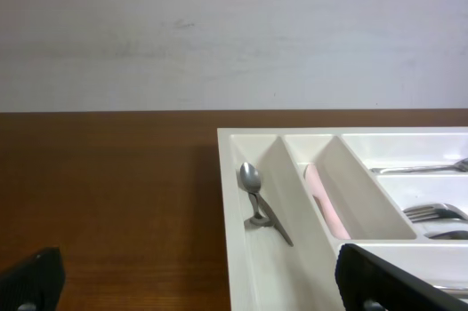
Determine if the end effector, advanced 500 millimetres along its pointing direction, would still be short of the spoon located at (249,172).
Answer:
No
Still short of the fork located at (431,211) after the jaws advance 100 millimetres straight ahead?
Answer:
Yes
Would you say the spoon located at (249,172) is left or right of the gripper?
Answer:
Right
Sideways adjustment for the fork located at (431,211)?
Answer:
263 millimetres to the right
